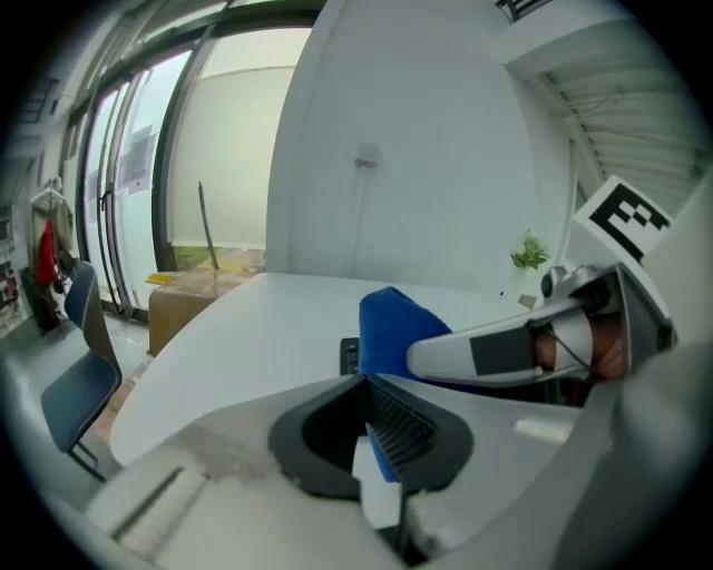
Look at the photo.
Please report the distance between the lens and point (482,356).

~67 mm

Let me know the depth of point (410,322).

~111 mm

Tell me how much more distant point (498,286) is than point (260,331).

~684 mm

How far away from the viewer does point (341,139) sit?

~526 mm

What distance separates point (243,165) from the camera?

~703 mm

